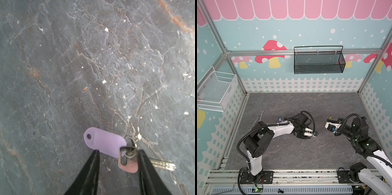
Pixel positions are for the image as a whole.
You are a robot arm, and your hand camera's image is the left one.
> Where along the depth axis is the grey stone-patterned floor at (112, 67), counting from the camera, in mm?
Roughly 115 millimetres.
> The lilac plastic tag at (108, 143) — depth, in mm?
I'd say 117 millimetres.
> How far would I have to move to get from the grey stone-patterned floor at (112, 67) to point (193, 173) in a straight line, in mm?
Just about 118 millimetres.
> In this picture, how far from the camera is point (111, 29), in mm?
The depth is 115 millimetres.
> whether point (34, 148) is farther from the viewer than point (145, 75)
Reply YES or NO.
YES
